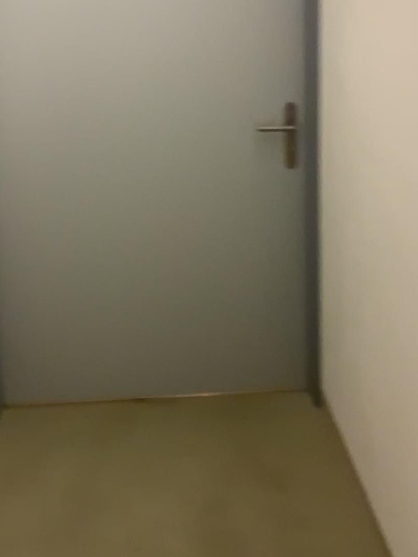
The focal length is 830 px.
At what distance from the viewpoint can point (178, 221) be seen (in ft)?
9.65

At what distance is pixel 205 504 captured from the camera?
8.30ft

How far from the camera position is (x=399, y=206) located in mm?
1917

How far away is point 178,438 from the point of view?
289cm

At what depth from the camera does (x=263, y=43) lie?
2743mm

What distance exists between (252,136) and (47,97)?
2.35 ft

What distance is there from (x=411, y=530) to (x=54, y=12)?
1.88m

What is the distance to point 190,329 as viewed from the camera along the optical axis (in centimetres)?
309

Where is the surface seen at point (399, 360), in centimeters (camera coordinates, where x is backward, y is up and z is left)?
(-201, -19, -45)

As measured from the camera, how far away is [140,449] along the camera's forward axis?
2822 mm

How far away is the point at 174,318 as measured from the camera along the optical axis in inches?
121

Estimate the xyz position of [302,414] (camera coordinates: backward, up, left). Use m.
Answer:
(-3.01, -0.48, -0.33)

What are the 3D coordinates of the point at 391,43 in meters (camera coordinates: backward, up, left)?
(-1.89, 0.54, -0.42)

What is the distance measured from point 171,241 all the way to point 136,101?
51 cm

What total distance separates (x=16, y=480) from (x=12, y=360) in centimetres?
55

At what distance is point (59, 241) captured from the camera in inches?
116
